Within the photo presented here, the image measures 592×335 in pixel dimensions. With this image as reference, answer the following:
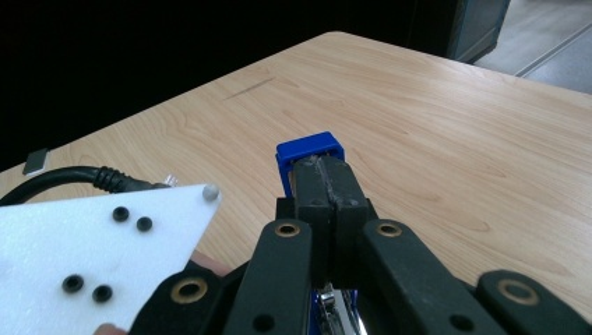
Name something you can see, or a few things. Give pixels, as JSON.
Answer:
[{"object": "raised cover", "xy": [309, 144]}]

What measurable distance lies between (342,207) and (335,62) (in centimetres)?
44.0

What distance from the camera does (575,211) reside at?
229mm

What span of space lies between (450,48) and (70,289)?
1.51 metres

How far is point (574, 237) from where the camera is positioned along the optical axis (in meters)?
0.21

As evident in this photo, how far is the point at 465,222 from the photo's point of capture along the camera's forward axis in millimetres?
234

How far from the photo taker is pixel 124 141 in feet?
1.26

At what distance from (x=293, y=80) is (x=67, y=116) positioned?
0.48 meters

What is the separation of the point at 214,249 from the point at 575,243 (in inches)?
10.40

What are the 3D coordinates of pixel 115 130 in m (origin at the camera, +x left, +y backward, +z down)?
(0.242, -0.405, -0.049)

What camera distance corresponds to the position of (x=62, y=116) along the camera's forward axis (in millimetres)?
600

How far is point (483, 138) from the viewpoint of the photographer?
302 mm

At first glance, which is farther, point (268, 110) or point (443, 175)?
point (268, 110)

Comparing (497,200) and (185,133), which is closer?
(497,200)

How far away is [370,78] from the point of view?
422 millimetres

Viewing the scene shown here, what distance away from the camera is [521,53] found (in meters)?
1.70

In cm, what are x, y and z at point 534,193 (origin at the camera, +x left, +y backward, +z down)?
(-19.6, -24.7, 2.1)
